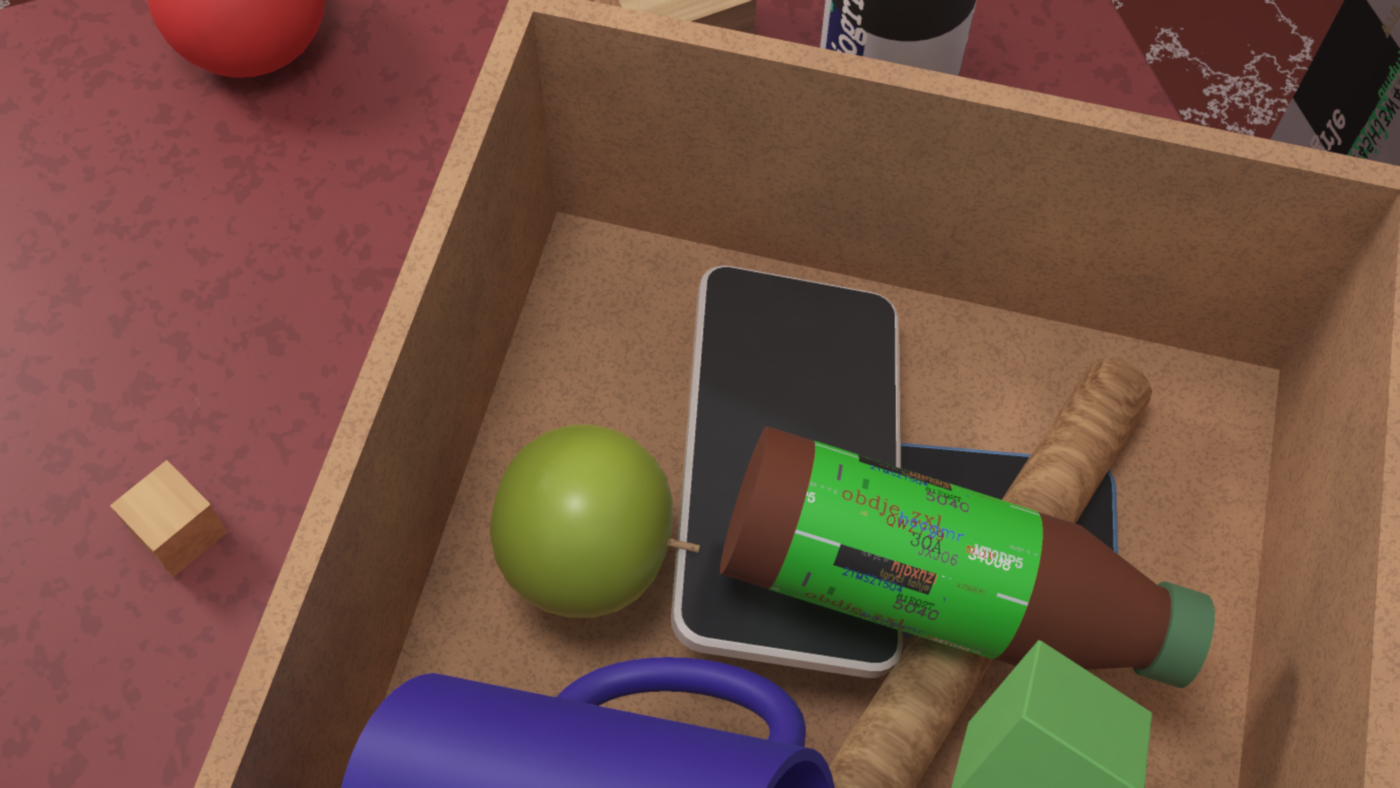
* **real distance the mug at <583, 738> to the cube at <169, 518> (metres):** 0.219
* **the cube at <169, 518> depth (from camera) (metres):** 0.555
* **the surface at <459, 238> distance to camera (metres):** 0.512
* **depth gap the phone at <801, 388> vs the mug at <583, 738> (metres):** 0.164
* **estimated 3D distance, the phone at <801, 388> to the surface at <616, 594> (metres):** 0.108
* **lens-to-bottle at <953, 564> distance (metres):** 0.473
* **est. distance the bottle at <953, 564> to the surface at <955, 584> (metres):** 0.006
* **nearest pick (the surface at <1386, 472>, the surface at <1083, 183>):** surface at <1386, 472>
